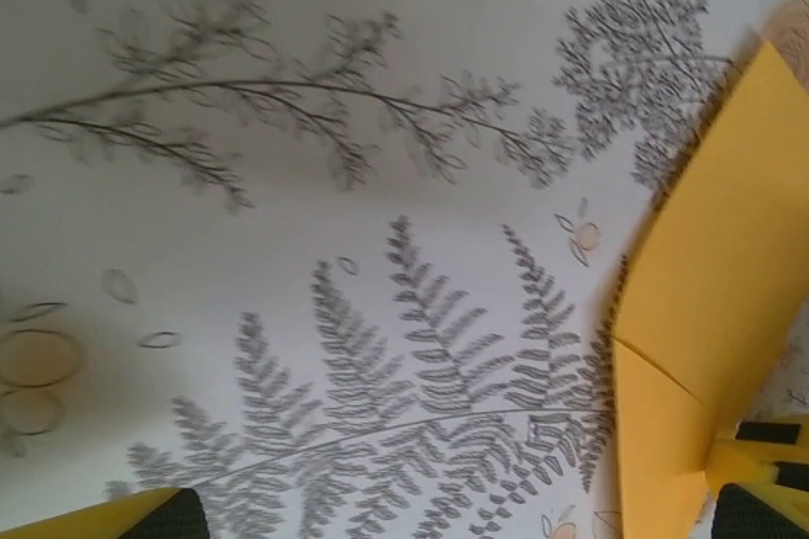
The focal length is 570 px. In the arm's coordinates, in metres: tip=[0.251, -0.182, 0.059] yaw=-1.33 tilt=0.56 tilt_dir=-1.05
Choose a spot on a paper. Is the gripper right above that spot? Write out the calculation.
Paper: pixel (726, 265)
Going straight down, the gripper lands at: (354, 400)
Error right in the picture ~ 0.130 m
Error up in the picture ~ 0.014 m
Picture right, in the arm's axes = (cos(yaw), sin(yaw)) = (cos(-1.33), sin(-1.33)) = (0.238, -0.971)
Picture up, in the arm's axes = (-sin(yaw), cos(yaw)) = (0.971, 0.238)
Move = error right * picture right + error up * picture up = 0.130 * (0.238, -0.971) + 0.014 * (0.971, 0.238) = (0.045, -0.123) m
New position = tip + move = (0.251, -0.182) + (0.045, -0.123) = (0.296, -0.305) m
Length of the move = sqrt(0.045**2 + (-0.123)**2) = 0.131 m
Lined up (within 0.02 m)? 0.131 >= 0.02, so no
